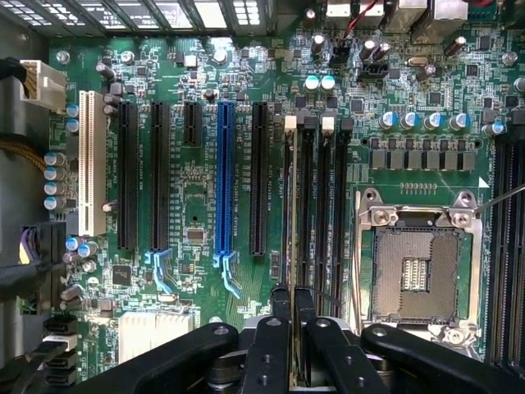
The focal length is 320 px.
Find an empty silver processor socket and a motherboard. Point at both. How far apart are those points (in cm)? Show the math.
Empty silver processor socket: at (414, 274), depth ≈ 19.3 cm
Motherboard: at (196, 205), depth ≈ 20.1 cm
Gap in the image plane ≈ 13.9 cm
Depth gap = 20.1 − 19.3 = 0.8 cm
Straight-line distance = √(gap in the image plane² + depth gap²) = √(13.9² + 0.8²) = 13.9 cm
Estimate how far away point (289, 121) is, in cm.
17.7
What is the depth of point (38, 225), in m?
0.18
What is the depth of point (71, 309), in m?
0.21
